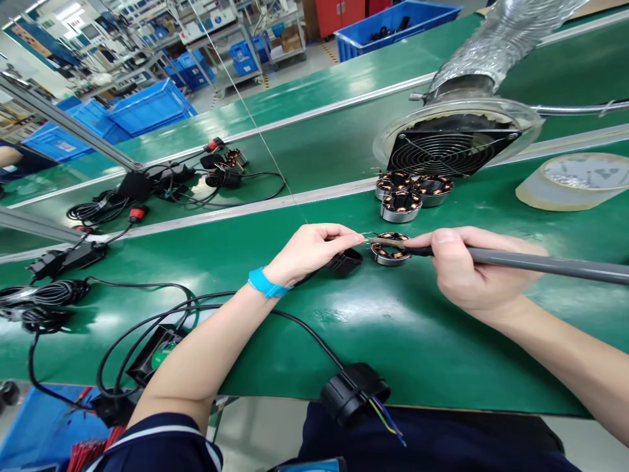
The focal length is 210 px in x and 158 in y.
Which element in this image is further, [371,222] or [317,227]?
[371,222]

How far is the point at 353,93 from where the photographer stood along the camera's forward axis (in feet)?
2.207

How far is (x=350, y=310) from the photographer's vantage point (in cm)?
29.9

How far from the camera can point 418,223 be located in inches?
14.38

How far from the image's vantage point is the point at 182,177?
574mm

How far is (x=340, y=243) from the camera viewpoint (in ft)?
0.843

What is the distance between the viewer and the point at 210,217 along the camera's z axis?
471mm

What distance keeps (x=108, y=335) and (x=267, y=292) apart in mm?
406

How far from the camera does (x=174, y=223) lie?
48.0 centimetres

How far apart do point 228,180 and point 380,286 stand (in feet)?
1.440

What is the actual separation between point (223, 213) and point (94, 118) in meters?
1.518

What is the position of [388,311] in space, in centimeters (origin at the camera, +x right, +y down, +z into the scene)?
(9.6, 13.3, 29.3)

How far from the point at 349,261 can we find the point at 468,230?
0.143 m

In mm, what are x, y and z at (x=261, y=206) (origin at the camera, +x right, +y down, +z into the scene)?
(-121, -89, 454)

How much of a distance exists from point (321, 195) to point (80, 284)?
629 millimetres

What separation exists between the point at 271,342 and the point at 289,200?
13.56 inches

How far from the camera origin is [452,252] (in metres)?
0.171

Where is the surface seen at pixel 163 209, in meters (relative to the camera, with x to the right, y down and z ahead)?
(-0.442, -0.102, 0.541)

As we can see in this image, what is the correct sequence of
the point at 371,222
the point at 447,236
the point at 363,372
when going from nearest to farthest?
the point at 447,236 → the point at 363,372 → the point at 371,222

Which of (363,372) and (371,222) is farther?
(371,222)

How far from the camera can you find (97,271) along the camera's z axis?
1.478ft

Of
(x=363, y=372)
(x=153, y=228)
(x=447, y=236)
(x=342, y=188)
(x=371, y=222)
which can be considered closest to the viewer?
(x=447, y=236)

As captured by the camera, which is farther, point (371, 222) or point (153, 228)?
point (153, 228)
